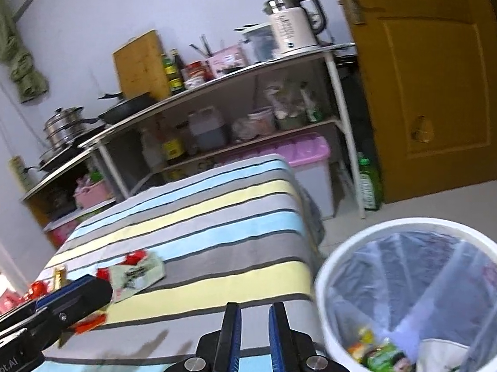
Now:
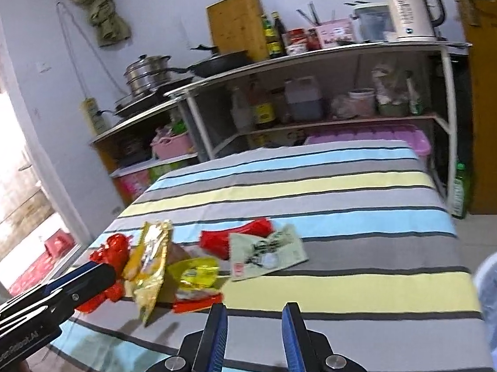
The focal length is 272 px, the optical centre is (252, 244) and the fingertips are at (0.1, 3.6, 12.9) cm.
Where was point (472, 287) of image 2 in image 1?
[301, 273]
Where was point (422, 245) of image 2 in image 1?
[257, 246]
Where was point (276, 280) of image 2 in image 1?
[141, 297]
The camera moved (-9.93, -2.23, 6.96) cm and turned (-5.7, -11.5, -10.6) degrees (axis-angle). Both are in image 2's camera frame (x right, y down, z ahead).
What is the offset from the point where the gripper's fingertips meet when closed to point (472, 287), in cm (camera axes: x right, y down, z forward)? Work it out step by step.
Same point in image 1: (301, 273)
Lens distortion: too large to triangulate
Depth: about 17.5 cm
Right of the camera: about 19.1 cm
Down from the camera: about 3.7 cm
From the fingertips = (right, down, depth) - fingertips = (19.1, 3.7, 17.5) - (0.1, 3.6, 12.9) = (19.0, 0.1, 4.6) cm
Would closing now pinch that exact spot? no
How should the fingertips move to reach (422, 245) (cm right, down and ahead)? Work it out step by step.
Same point in image 1: (257, 246)
Lens distortion: too large to triangulate
Depth: about 23.1 cm
Right of the camera: about 16.9 cm
Down from the camera: about 0.0 cm
From the fingertips = (right, down, depth) - fingertips = (16.9, 0.0, 23.1) - (0.1, 3.6, 12.9) = (16.8, -3.6, 10.2) cm
Would closing now pinch that exact spot? no
